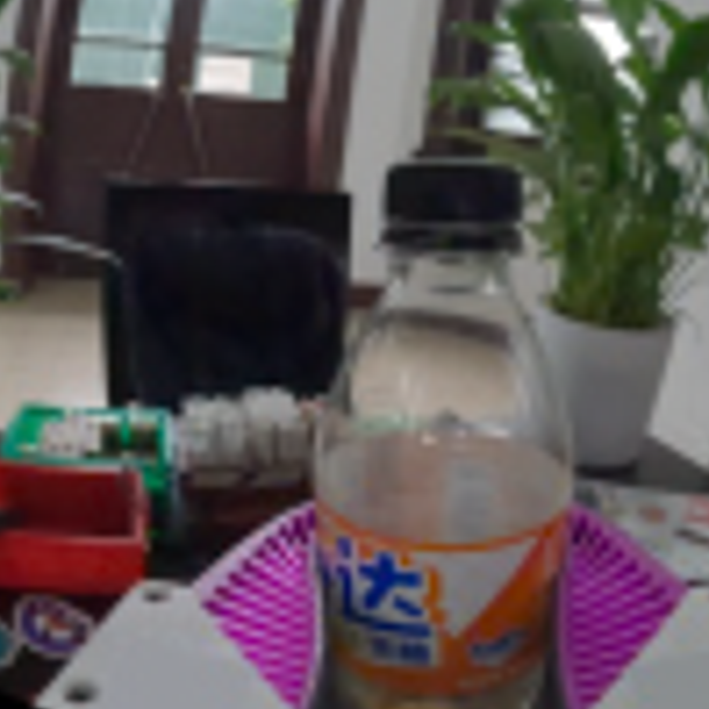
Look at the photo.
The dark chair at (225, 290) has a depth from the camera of 942 mm.
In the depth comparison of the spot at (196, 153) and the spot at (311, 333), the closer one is the spot at (311, 333).
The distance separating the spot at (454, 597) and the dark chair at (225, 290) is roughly 872 mm.
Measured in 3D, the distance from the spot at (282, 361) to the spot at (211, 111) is 2948 mm.
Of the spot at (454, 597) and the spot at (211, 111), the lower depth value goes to the spot at (454, 597).
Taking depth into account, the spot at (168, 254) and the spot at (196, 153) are 2856 mm apart.
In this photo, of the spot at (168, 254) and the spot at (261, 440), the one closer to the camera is the spot at (261, 440).
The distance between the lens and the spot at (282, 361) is 969 mm.
